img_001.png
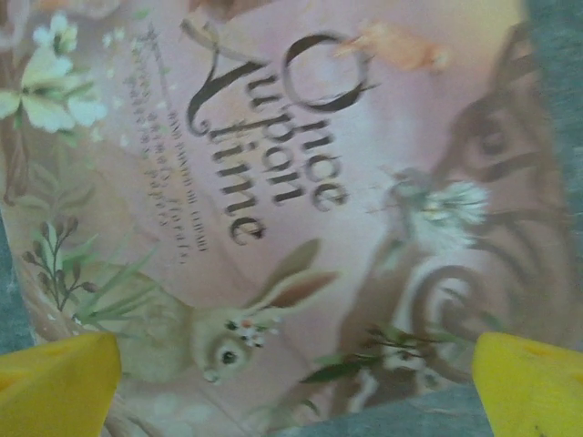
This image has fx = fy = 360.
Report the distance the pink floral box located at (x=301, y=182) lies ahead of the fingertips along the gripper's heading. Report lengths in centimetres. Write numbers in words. four centimetres
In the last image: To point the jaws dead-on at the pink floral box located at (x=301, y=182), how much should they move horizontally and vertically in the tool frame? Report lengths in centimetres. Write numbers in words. zero centimetres right / three centimetres up
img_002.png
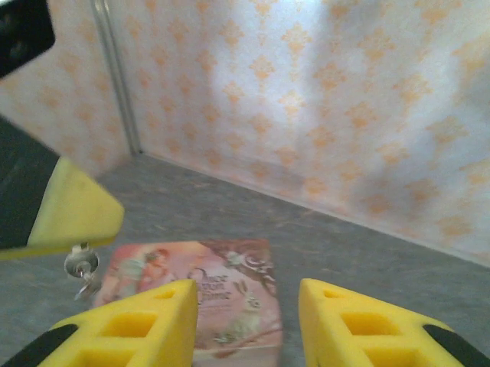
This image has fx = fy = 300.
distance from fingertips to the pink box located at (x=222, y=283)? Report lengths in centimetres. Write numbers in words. thirty-five centimetres
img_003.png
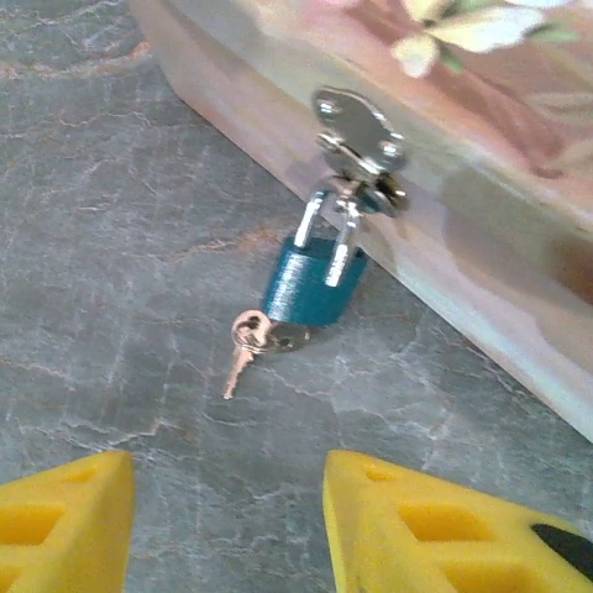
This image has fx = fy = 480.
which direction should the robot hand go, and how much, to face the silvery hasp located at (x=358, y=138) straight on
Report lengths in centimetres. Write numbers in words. two centimetres right / six centimetres up
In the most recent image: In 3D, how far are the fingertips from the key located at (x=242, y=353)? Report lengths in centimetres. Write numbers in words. seven centimetres
